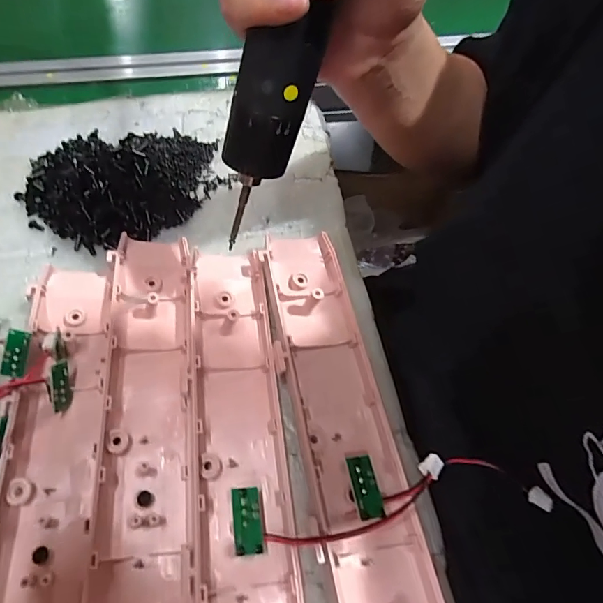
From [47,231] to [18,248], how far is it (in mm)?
25

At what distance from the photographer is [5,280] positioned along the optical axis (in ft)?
0.98

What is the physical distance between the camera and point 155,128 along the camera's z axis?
1.238 ft

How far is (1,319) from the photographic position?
11.22 inches

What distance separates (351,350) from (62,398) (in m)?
0.18

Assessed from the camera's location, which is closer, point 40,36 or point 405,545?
point 405,545

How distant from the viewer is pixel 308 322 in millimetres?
307

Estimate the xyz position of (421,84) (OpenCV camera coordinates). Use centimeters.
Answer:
(6.6, -12.3, 24.5)

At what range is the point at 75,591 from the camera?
0.734ft

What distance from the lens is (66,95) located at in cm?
39.4

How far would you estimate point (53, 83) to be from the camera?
40.6cm

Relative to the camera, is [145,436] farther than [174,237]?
No

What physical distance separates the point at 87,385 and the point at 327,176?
0.25 m

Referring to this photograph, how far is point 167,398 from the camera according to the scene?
0.28 m

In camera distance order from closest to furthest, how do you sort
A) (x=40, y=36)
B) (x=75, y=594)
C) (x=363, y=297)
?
(x=75, y=594) < (x=363, y=297) < (x=40, y=36)

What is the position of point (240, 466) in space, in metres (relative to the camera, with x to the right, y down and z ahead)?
(-0.037, 0.093, 0.262)

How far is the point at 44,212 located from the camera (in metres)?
0.32

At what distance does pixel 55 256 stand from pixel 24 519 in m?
0.17

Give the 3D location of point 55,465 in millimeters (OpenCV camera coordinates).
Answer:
(-144, 94, 249)

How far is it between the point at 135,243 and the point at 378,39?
21.0 centimetres

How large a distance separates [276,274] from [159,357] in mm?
99

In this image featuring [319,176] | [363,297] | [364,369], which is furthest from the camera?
[319,176]

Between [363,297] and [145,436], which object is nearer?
[145,436]
